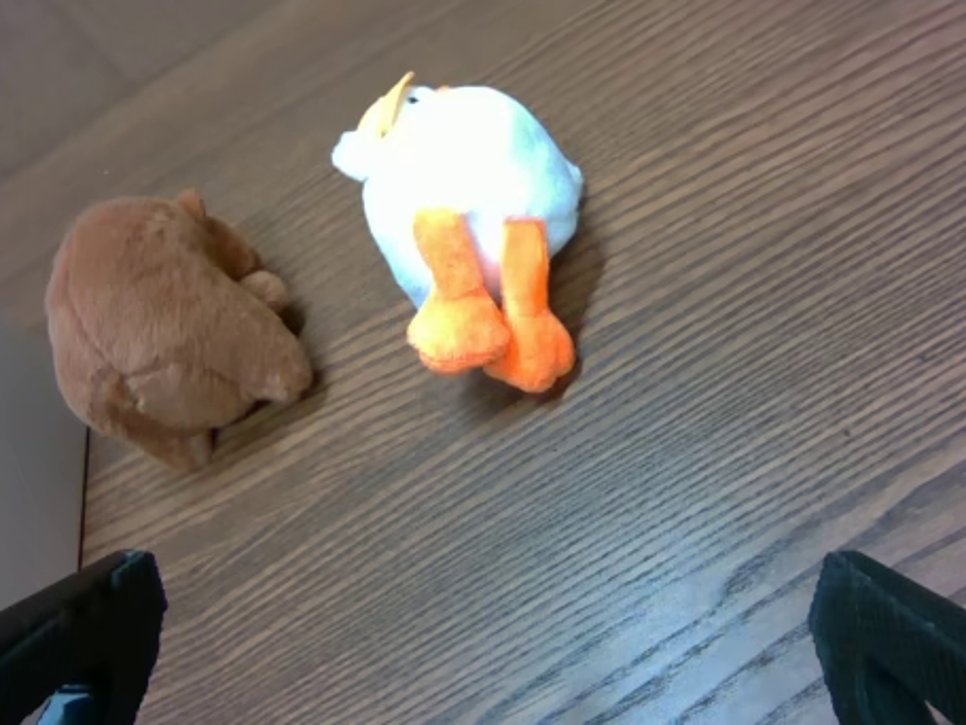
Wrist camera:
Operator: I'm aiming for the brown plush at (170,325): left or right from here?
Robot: Left
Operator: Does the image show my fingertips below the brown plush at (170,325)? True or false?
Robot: True
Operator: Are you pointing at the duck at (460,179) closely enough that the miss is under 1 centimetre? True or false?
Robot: False
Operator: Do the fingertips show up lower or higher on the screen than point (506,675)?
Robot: Higher
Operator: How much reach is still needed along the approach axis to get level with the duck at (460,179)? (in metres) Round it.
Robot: 0.16 metres
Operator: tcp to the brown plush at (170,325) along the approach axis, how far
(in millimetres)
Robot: 151 millimetres
